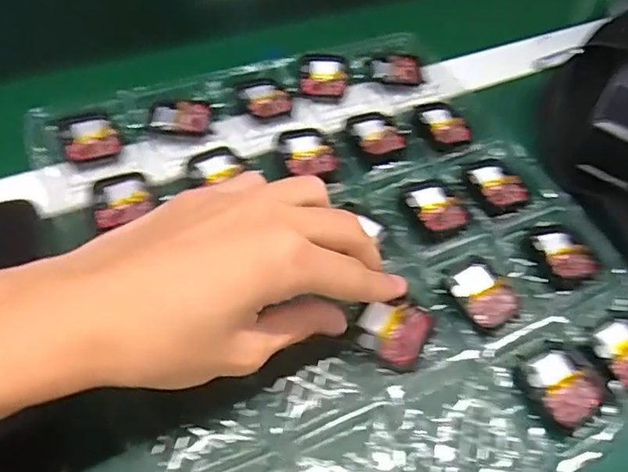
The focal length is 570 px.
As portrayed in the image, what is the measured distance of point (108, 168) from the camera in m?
0.36

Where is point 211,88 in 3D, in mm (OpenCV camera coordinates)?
(-76, -109, 425)

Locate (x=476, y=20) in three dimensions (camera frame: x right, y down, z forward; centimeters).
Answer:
(17.9, -23.6, 63.0)

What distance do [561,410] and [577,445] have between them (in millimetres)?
18

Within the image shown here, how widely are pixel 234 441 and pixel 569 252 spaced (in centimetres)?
24.2

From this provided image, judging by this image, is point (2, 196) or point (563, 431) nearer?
point (563, 431)

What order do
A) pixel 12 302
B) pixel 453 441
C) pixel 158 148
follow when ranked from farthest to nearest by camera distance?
pixel 158 148, pixel 453 441, pixel 12 302

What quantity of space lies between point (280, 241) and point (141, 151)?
18.4 centimetres

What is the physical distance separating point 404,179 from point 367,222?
0.05 meters

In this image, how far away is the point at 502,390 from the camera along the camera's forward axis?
311 millimetres

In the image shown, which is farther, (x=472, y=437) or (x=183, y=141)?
(x=183, y=141)

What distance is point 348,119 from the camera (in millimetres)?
418

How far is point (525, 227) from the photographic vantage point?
14.98 inches

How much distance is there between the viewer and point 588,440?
300 mm

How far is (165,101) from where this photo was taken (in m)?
0.41

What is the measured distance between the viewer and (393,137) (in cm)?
41.1

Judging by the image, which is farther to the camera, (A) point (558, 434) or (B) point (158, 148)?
(B) point (158, 148)

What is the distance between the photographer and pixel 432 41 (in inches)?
24.33

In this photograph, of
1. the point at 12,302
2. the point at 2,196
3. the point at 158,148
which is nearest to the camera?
the point at 12,302

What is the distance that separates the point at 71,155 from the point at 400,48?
27.8cm

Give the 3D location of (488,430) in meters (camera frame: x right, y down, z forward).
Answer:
(0.091, 0.102, 0.299)

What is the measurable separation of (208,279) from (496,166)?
0.858ft

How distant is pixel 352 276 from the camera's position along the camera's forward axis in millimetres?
260
